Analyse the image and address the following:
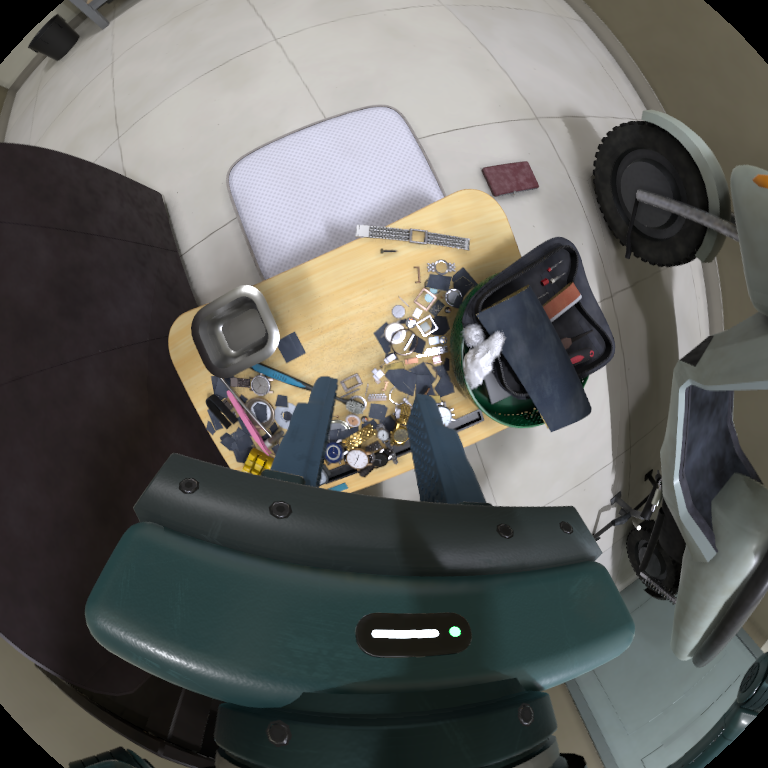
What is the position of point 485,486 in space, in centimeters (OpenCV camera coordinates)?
(31.1, 31.4, 85.0)

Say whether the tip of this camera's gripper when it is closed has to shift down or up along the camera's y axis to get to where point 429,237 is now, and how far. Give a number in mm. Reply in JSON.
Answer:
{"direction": "up", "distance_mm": 225}

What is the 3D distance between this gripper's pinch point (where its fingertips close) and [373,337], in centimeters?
29.8

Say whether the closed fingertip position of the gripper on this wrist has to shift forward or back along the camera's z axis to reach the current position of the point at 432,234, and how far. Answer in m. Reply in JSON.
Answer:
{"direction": "forward", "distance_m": 0.251}

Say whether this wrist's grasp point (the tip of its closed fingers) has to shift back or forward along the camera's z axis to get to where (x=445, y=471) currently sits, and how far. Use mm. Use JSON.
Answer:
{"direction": "back", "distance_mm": 54}

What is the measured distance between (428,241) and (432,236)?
1.0 centimetres

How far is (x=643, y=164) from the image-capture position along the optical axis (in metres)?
0.401

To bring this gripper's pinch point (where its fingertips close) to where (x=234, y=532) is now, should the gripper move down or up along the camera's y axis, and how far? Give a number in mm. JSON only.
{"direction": "down", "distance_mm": 18}

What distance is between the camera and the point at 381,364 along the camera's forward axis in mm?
451

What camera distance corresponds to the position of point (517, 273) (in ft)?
1.131

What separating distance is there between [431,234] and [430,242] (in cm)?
1.3

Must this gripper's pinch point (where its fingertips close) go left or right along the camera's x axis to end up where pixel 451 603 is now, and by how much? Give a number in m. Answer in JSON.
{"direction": "right", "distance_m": 0.017}

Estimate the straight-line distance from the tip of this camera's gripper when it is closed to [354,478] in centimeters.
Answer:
38.1

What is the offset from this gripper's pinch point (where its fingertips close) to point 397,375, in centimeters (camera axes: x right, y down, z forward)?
(2.6, -2.2, 30.1)

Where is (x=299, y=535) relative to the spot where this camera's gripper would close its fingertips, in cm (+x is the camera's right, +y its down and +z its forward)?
(-1.1, 1.9, -10.2)

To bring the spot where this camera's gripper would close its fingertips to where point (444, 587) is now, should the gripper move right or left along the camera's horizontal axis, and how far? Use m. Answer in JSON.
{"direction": "right", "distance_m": 0.016}

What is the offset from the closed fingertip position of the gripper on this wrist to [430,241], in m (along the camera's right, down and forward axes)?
(0.074, -0.219, 0.253)

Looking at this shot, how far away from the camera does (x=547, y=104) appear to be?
55.0cm

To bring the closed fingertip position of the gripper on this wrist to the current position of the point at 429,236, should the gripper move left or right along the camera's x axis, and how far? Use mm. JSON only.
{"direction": "right", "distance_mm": 72}
